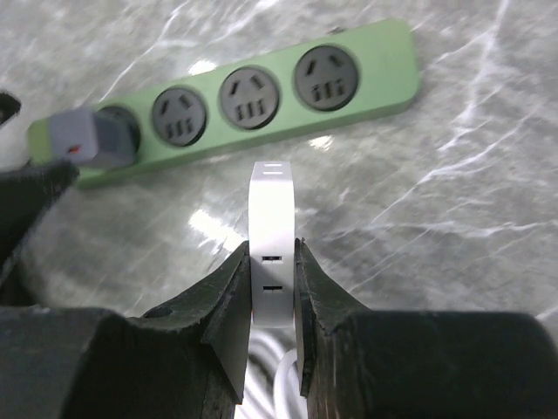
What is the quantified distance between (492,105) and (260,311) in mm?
180

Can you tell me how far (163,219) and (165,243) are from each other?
1.7cm

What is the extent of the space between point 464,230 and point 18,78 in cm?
33.6

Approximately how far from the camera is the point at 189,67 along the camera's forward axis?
0.233 metres

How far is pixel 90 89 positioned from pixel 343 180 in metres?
0.195

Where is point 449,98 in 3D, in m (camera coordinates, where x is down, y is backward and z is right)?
(-0.066, -0.205, 0.099)

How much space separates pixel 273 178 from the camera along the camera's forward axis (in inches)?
5.12

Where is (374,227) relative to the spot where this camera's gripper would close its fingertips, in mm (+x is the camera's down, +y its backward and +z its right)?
(-6, -68, 62)

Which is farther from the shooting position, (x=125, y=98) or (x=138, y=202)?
(x=138, y=202)

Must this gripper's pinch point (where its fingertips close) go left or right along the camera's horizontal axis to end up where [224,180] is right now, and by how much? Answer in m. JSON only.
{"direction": "left", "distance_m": 0.036}

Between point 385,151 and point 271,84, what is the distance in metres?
0.081

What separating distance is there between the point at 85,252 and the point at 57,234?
1.09 inches

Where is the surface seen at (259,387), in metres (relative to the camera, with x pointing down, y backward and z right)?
(0.103, -0.195, -0.015)

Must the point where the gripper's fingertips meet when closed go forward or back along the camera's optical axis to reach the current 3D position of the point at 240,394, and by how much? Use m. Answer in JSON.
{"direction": "back", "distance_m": 0.031}

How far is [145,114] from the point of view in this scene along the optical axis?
210 mm

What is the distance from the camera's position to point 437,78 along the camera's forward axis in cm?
20.5

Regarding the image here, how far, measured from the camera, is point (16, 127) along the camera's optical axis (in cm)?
26.2

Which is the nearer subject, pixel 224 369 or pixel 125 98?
pixel 224 369

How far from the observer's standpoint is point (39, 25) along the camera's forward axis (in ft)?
0.829

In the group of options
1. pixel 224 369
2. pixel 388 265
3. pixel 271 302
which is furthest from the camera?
pixel 388 265

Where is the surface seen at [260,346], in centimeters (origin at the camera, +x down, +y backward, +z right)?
(8.4, -20.6, -1.5)

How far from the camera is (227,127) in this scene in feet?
0.661

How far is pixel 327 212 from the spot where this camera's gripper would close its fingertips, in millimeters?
81

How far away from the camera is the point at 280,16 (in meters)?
0.220

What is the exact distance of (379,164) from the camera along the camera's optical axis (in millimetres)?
215

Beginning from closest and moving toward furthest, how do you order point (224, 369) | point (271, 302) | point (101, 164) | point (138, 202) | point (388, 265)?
1. point (224, 369)
2. point (271, 302)
3. point (101, 164)
4. point (388, 265)
5. point (138, 202)
